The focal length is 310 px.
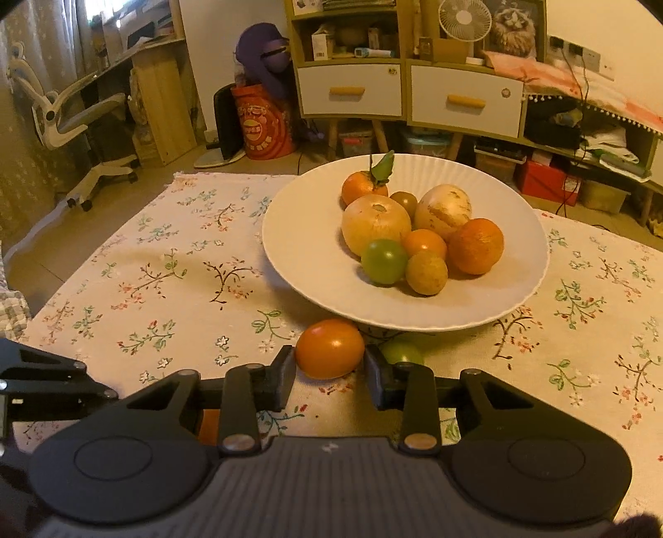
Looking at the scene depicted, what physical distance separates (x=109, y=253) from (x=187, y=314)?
0.534 ft

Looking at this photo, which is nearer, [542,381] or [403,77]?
[542,381]

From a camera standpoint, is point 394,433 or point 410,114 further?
point 410,114

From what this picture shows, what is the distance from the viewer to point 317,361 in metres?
0.138

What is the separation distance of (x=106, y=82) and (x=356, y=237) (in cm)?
204.5

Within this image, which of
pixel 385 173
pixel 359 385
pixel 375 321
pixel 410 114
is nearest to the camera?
pixel 375 321

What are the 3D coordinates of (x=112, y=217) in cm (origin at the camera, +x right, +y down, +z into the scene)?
(-98.8, -29.4, 113.7)

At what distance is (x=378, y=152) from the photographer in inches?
43.10

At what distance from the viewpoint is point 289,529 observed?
1.31 inches

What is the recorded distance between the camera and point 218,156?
1.358 metres

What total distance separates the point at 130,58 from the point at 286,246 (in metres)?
1.691

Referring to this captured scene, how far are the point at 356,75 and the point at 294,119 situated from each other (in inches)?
16.90

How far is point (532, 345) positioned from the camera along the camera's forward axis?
0.161 m

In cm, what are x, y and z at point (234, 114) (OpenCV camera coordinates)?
(-41.1, -72.5, 115.4)

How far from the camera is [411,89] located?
816 mm

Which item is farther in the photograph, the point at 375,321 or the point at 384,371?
the point at 375,321

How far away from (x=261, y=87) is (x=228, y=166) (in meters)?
0.391

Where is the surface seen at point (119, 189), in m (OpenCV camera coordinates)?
(-1.163, -0.512, 1.373)

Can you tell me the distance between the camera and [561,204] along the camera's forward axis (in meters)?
0.831

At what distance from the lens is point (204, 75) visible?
129.8cm

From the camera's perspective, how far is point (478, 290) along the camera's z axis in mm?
175

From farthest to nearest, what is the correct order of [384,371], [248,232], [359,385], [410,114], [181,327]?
1. [410,114]
2. [248,232]
3. [181,327]
4. [359,385]
5. [384,371]

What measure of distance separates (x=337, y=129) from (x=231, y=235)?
942 millimetres
